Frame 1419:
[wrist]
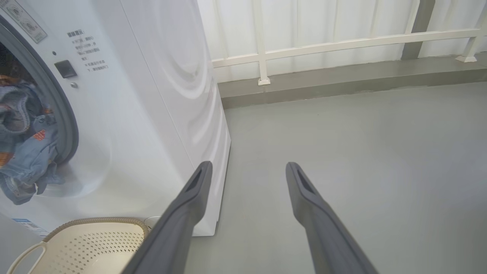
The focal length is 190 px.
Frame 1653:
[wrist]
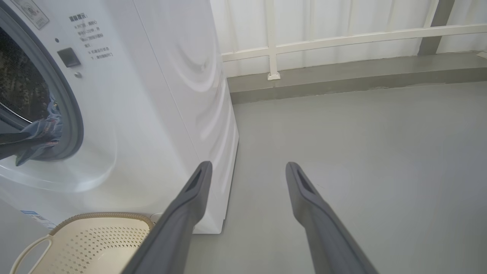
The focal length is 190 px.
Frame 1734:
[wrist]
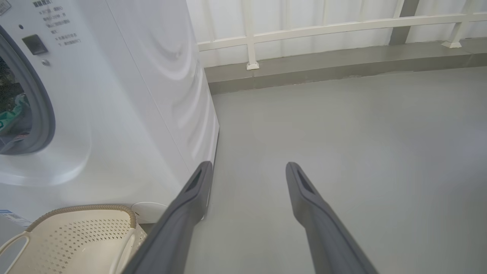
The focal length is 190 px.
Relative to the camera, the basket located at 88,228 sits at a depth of 48.4 cm.
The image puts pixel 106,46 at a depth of 22.1 cm.
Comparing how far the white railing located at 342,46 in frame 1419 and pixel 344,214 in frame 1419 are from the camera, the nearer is pixel 344,214 in frame 1419.
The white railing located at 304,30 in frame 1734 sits 101.8 cm from the camera.
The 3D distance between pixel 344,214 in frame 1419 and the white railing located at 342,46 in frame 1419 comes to 96.9 cm.
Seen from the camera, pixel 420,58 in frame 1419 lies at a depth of 112.3 cm.
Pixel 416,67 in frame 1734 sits 98.9 cm from the camera.
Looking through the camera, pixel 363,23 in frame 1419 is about 97.6 cm away.
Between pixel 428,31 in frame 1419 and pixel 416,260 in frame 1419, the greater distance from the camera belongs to pixel 428,31 in frame 1419.
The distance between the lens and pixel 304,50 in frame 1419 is 105.4 cm.
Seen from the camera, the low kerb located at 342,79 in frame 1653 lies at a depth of 98.3 cm.
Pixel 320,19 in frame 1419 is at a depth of 98.1 cm.
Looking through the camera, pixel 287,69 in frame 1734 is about 106.4 cm away.
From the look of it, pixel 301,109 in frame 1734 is 88.1 cm from the camera.
